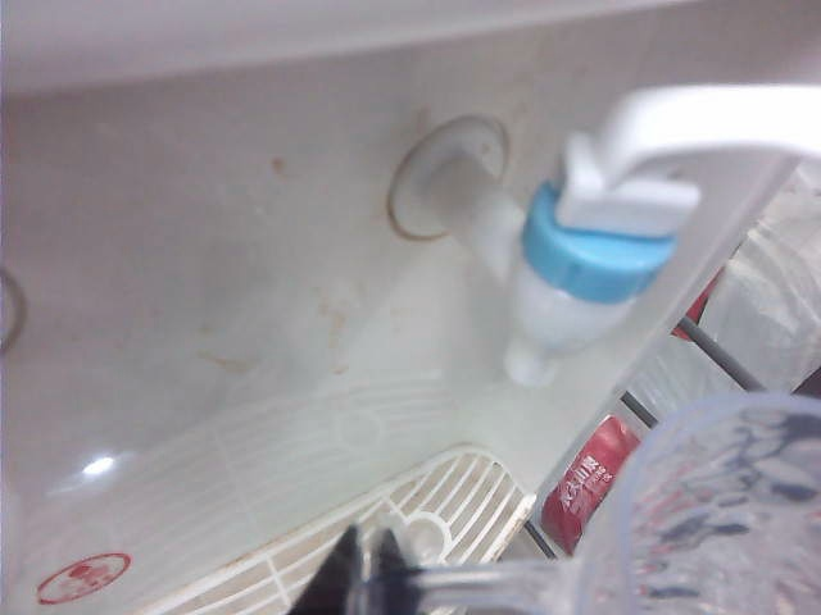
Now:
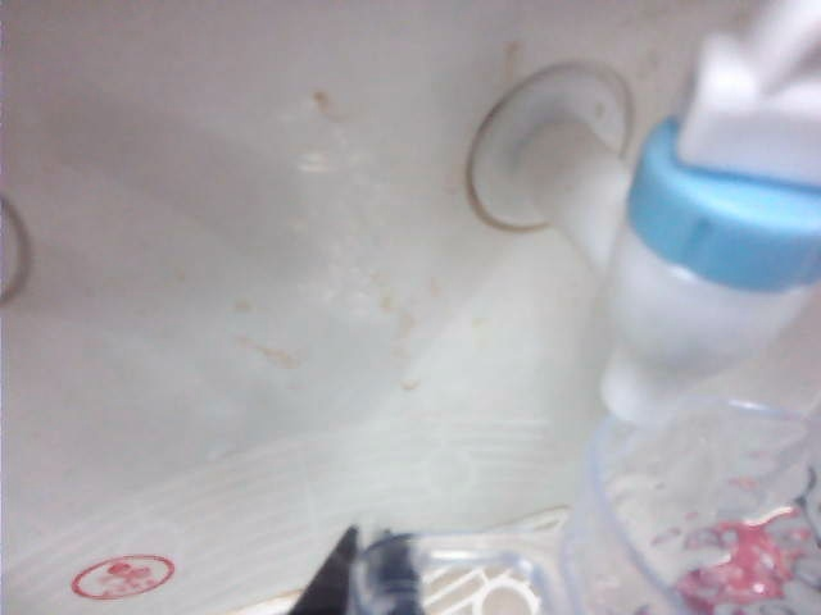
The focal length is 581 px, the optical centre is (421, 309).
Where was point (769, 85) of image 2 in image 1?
[614, 182]
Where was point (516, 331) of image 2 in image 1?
[423, 315]
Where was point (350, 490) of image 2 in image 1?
[287, 463]
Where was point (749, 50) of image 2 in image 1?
[600, 158]
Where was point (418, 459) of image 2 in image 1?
[344, 428]
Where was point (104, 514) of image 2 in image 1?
[69, 523]
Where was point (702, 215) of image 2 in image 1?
[575, 263]
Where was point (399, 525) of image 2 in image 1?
[326, 485]
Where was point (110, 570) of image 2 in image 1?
[72, 574]
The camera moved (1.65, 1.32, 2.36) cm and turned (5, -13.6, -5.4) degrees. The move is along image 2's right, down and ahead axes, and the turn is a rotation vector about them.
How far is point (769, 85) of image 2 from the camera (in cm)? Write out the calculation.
Match in image 1: (614, 182)
Lens distortion: small
With the camera's turn undone = (614, 182) rotated by (-5, 13.6, 5.4) degrees = (790, 250)
Disparity in y = 250 - 85 = 165 px
Pixels from centre = 250 - 309 = -59 px
Depth = (focal length · move down - pixels from centre · move ahead) / disparity = (581 · 1.32 - (-59) · 2.36) / 165 = (766.92 - (-139.24)) / 165 = 906.16 / 165 = 5.5 cm
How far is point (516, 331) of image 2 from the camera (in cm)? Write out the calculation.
Match in image 1: (423, 315)
Lens distortion: small
With the camera's turn undone = (423, 315) rotated by (-5, 13.6, 5.4) degrees = (561, 374)
Disparity in x = 561 - 516 = 45 px
Pixels from centre = 561 - 421 = 140 px
Depth = (focal length · move right - pixels from centre · move ahead) / disparity = (581 · 1.65 - 140 · 2.36) / 45 = (958.65 - 330.4) / 45 = 628.25 / 45 = 14.0 cm
